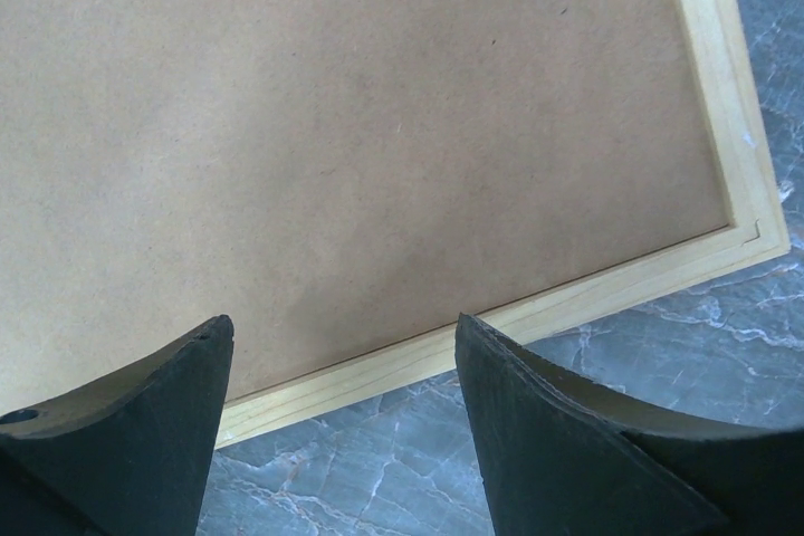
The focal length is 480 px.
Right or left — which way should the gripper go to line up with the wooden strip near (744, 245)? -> right
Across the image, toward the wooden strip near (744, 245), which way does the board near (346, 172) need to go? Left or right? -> right
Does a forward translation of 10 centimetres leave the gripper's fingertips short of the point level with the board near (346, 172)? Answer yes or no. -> no
